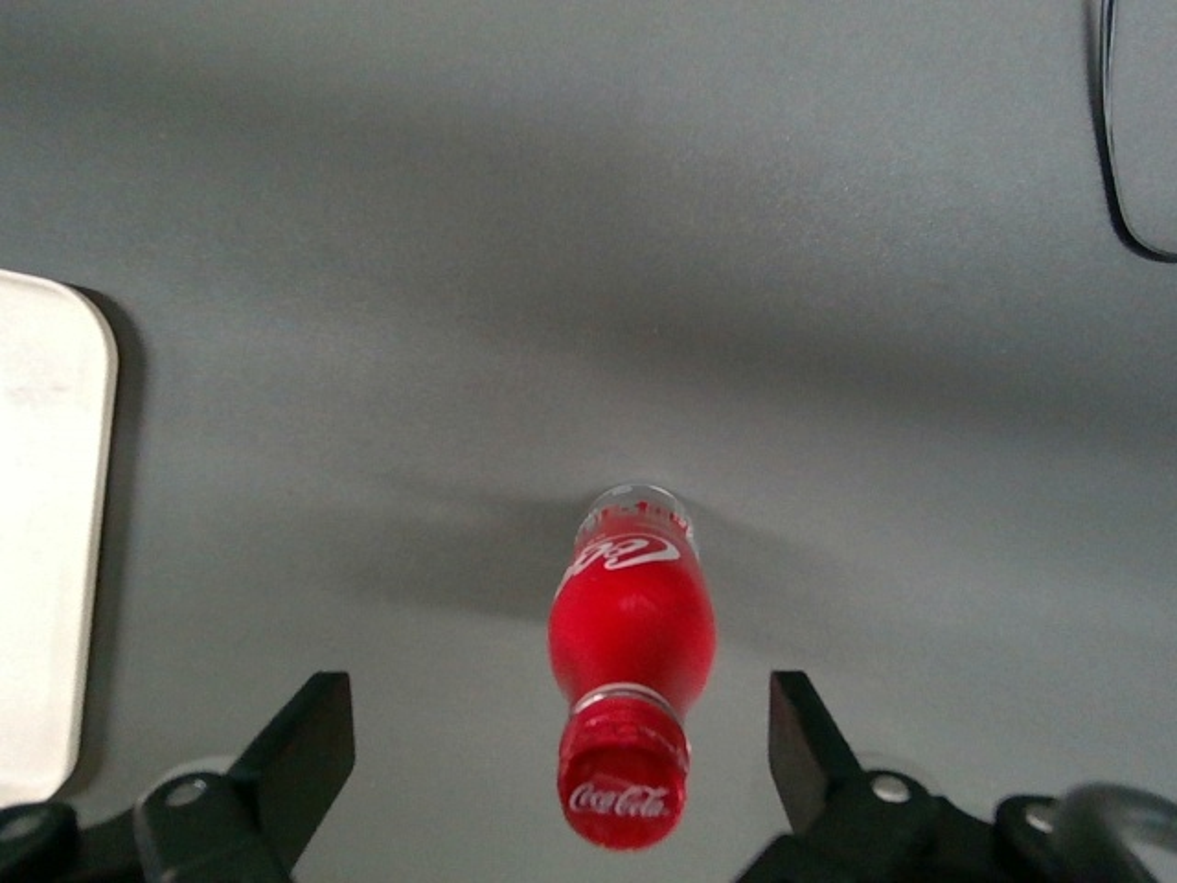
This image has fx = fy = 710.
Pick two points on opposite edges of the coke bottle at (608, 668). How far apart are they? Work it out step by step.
Actual size ≈ 4.3 cm
Edges: (552, 668), (710, 668)
Size in pixels = 710 − 552 = 158 px
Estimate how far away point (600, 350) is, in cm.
30.9
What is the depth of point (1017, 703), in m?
0.32
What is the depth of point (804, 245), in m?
0.30
